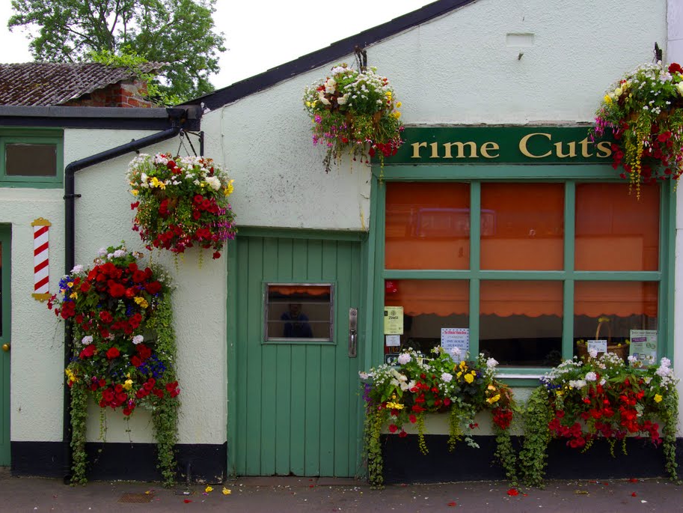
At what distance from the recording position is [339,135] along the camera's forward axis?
204 inches

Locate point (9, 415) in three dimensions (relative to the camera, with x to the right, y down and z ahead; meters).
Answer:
(-2.84, 1.36, 5.95)

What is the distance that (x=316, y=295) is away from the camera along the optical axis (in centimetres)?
581

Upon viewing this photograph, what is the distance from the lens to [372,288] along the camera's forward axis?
5574mm

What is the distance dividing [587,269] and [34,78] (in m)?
7.56

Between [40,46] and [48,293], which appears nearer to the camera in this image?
[48,293]

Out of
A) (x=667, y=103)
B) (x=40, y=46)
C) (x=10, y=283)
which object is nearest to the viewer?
(x=667, y=103)

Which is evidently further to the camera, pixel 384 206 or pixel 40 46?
pixel 40 46

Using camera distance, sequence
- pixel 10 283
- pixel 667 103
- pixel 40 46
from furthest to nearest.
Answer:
pixel 40 46 → pixel 10 283 → pixel 667 103

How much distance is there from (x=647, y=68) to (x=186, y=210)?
3.56m

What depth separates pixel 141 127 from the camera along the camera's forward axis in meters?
5.62

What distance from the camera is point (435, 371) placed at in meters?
5.35

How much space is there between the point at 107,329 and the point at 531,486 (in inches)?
140

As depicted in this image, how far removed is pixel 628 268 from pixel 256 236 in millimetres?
3068

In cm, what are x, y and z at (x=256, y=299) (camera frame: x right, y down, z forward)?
(-72, 37, 581)

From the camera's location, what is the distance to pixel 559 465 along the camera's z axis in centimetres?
554

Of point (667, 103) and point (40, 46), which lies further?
point (40, 46)

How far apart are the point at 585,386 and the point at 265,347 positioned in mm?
2590

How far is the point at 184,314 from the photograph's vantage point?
5.62 meters

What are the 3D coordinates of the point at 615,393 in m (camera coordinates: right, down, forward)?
(2.09, 1.05, 5.21)

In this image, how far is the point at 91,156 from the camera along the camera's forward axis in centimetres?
557

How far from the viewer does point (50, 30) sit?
24990 millimetres

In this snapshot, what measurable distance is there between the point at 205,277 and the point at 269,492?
1796 mm
